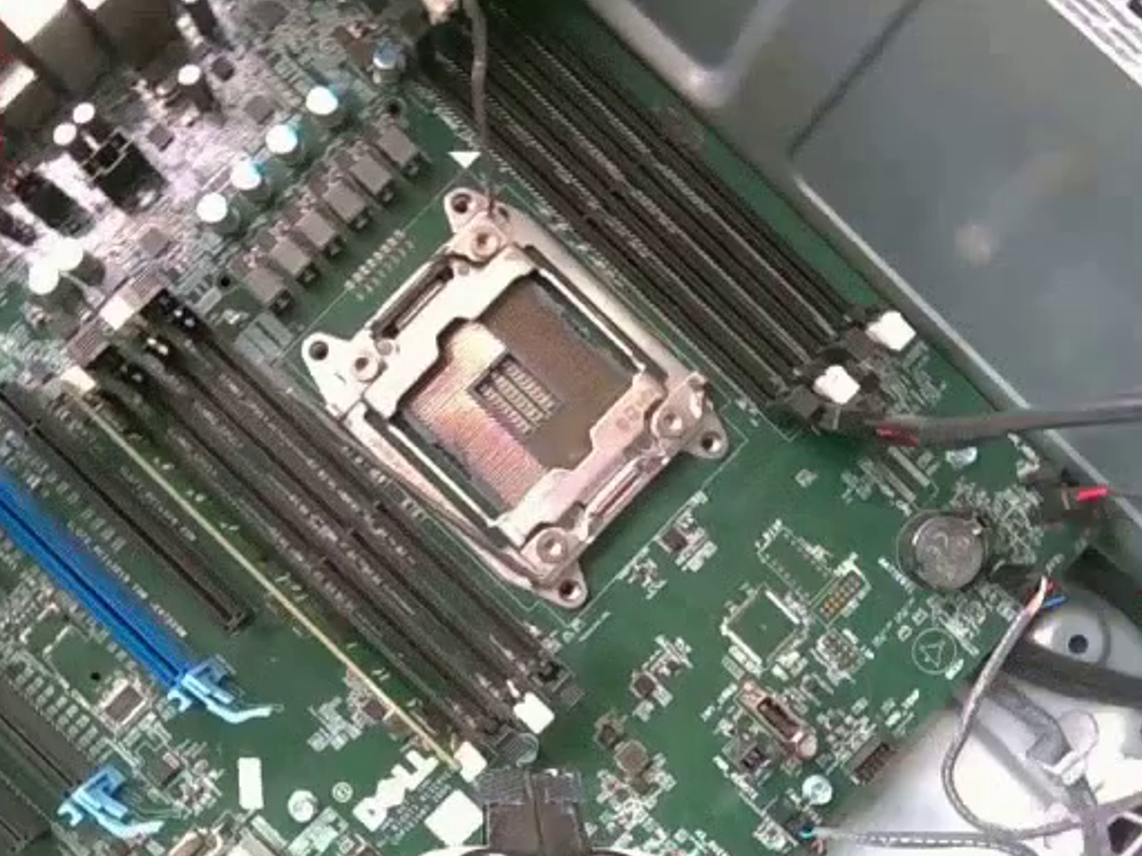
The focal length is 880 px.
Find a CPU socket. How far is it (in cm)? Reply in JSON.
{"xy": [506, 385], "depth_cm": 23.9}
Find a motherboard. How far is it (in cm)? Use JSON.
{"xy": [293, 472], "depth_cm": 23.6}
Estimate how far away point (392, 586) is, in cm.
23.7
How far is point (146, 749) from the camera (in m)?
0.240
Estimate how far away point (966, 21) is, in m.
0.159
